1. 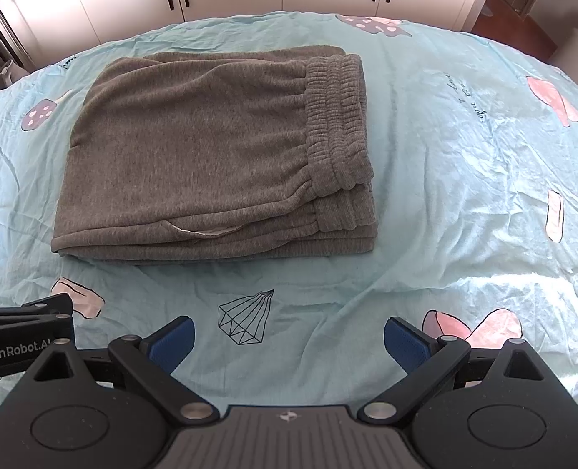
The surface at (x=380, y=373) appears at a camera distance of 24.9 cm.
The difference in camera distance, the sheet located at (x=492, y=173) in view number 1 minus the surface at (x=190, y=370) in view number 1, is 7.2 cm.
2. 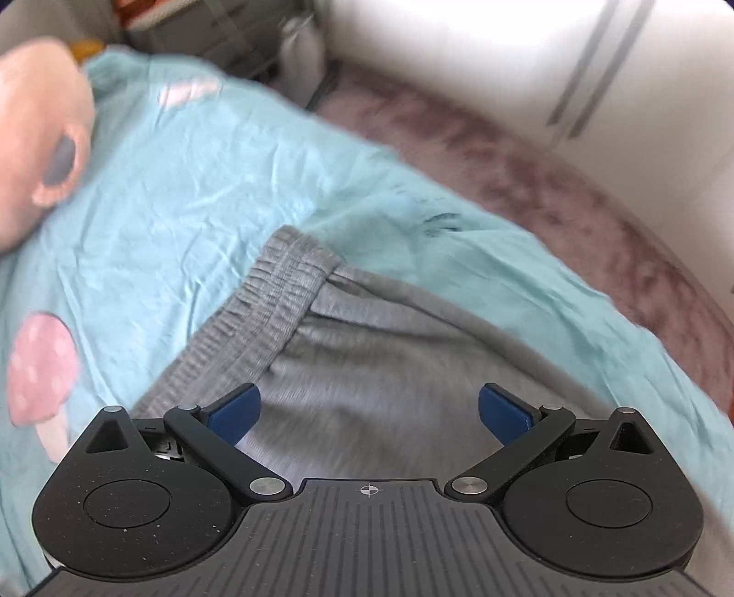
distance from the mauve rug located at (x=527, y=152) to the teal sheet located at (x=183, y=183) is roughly 99.8 cm
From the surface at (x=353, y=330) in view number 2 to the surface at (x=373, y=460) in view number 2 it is 7.5 cm.
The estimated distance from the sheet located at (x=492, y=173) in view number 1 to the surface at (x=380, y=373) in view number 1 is 27.6 cm.
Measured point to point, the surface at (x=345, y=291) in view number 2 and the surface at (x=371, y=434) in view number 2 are 8.5 cm apart.
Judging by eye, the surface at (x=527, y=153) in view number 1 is 33.5 cm from the camera.
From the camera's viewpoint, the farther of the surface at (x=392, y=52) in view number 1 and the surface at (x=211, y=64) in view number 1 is the surface at (x=392, y=52) in view number 1.
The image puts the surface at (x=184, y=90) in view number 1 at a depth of 28.1 cm.
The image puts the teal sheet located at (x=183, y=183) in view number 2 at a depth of 22.5 cm.
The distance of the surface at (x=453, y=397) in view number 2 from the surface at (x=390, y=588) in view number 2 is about 15.8 cm.
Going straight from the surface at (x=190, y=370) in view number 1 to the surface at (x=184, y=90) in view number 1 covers 27.2 cm.
